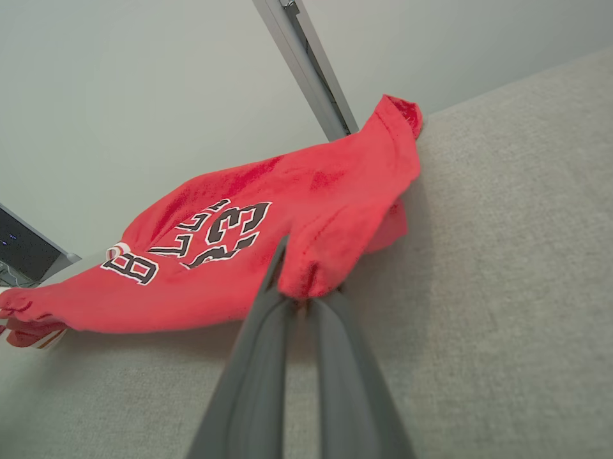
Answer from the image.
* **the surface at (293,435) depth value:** 138mm
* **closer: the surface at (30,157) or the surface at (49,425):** the surface at (49,425)
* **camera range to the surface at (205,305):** 180mm
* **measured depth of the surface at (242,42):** 506mm
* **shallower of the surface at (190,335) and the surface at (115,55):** the surface at (190,335)
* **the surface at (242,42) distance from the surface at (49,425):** 545mm
